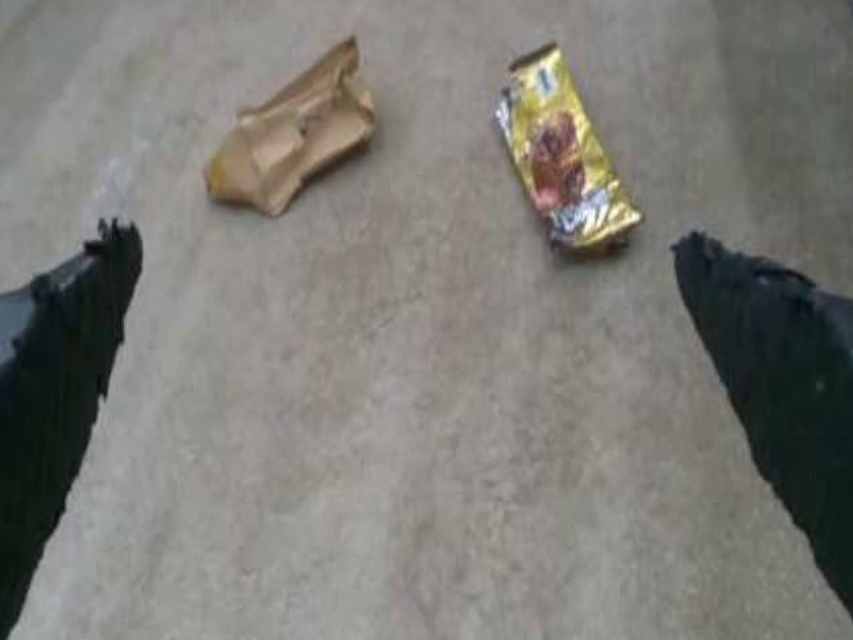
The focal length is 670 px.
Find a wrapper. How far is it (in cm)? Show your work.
Position in the image: (565, 152)
Edge pixels: (518, 176), (599, 136)
Size in pixels = √((599 − 518)² + (176 − 136)²) = 90 px
Actual size ≈ 7.6 cm
Distance = focal length × actual size ÷ size in pixels = 670 × 7.6 ÷ 90 = 56.6 cm
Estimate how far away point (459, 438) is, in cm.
46.5
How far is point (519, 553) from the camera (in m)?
0.411
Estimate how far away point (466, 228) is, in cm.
58.1
